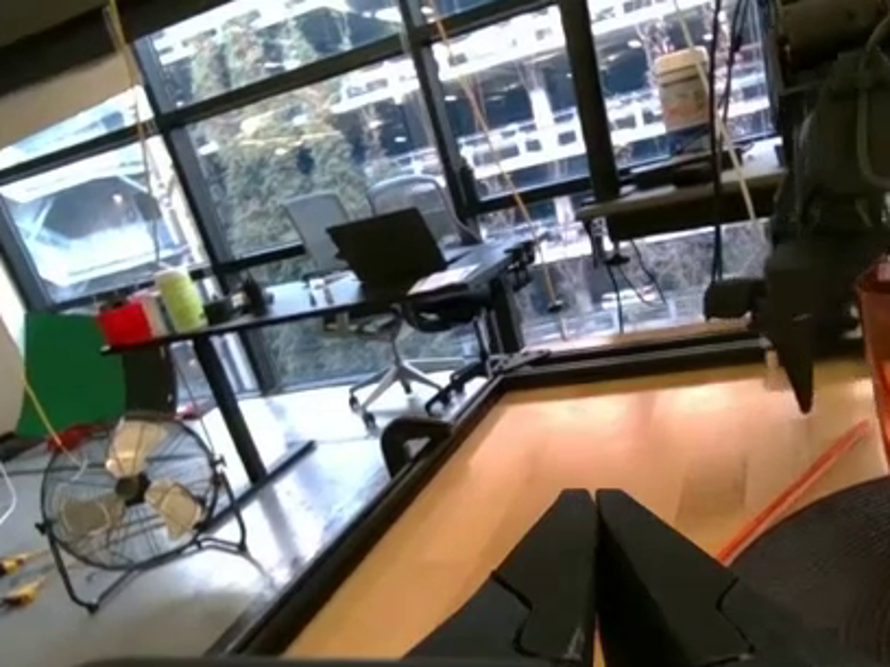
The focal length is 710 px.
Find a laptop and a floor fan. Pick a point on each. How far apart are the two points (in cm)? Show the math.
Laptop: at (395, 253), depth ≈ 232.9 cm
Floor fan: at (134, 487), depth ≈ 246.7 cm
Gap in the image plane ≈ 123.6 cm
Depth gap = 246.7 - 232.9 = 13.8 cm
Total distance = √(gap in the image plane² + depth gap²) = √(123.6² + 13.8²) = 124.4 cm
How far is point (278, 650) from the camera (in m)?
0.47
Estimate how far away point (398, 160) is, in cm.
348.5
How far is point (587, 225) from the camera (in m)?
1.19
